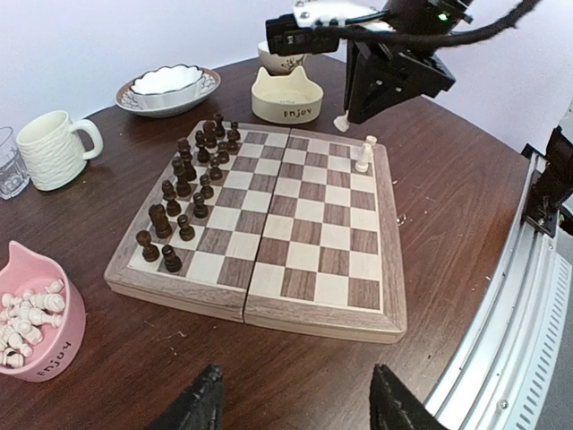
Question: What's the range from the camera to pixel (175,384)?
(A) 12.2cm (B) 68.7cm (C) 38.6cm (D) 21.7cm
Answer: (D) 21.7cm

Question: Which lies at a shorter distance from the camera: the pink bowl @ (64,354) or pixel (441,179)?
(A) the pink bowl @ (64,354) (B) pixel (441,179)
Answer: (A) the pink bowl @ (64,354)

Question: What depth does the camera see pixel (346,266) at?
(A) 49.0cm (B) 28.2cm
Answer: (B) 28.2cm

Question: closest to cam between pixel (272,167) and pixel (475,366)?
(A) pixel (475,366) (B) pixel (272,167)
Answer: (A) pixel (475,366)

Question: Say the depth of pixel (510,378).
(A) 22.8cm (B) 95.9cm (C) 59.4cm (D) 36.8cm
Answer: (A) 22.8cm

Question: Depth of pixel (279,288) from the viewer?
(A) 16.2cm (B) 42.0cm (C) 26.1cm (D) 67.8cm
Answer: (C) 26.1cm

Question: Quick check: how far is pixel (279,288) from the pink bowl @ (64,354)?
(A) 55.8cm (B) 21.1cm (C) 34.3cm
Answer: (B) 21.1cm

